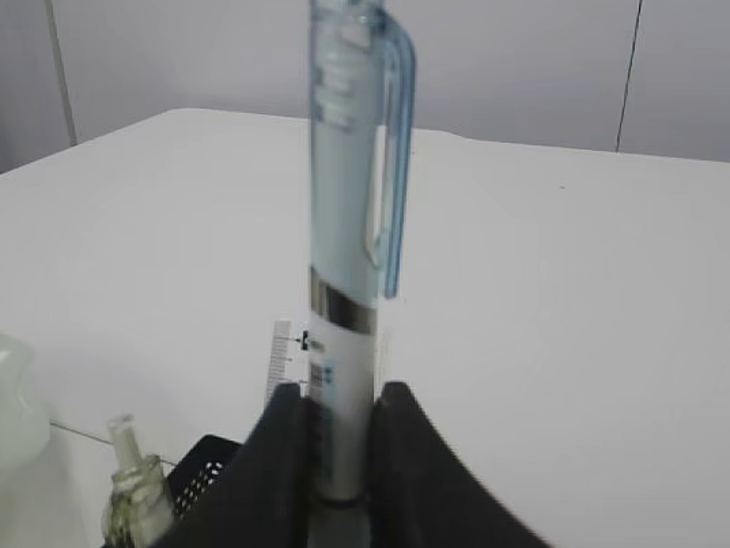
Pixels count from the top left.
In this picture, how far from the camera is the pale-blue clip pen @ x=351, y=220?
1. 0.100 m
2. 0.046 m
3. 0.216 m
4. 0.466 m
1
What is the depth value of the point at x=287, y=477?
1. 0.052 m
2. 0.085 m
2
Depth reading at the point at x=320, y=186?
1. 0.163 m
2. 0.061 m
3. 0.100 m
3
